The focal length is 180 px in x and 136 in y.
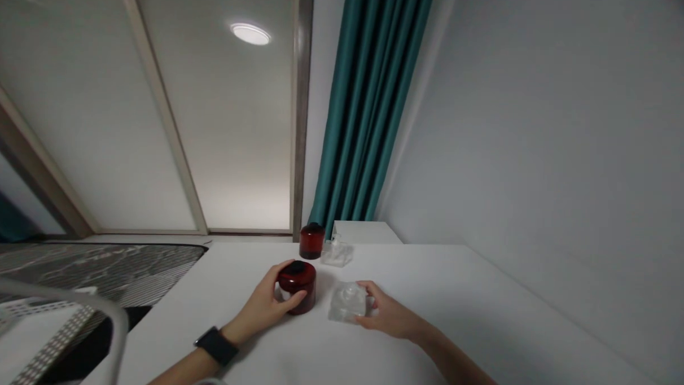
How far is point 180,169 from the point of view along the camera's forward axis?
1.303 m

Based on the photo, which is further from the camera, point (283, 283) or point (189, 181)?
point (189, 181)

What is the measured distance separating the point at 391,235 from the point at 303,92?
4.468ft

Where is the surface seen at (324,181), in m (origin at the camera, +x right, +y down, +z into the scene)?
(-0.120, -0.094, 1.211)

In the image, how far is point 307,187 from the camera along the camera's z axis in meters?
1.313

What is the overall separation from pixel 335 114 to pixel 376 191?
69.2cm

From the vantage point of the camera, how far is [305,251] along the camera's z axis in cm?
51.5

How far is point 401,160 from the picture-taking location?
1.268 meters

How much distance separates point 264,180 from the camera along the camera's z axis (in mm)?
1750

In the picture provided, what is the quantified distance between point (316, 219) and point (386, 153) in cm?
80.6

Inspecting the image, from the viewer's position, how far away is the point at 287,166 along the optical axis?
68.87 inches

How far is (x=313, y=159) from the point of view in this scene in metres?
1.185

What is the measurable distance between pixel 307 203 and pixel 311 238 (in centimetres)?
91.5

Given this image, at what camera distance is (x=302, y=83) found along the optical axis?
100.3cm

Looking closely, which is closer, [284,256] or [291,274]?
[291,274]

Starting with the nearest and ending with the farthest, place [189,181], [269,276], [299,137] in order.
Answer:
[269,276]
[299,137]
[189,181]

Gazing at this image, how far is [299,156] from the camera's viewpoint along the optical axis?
1.227 metres

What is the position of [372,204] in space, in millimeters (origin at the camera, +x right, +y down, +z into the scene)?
(229, 128, 1344)

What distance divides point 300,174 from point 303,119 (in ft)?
1.500

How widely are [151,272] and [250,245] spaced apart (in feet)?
3.596

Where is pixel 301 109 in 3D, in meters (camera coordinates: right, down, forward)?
(-0.236, -0.640, 1.047)

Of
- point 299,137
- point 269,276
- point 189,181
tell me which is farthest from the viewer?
point 189,181
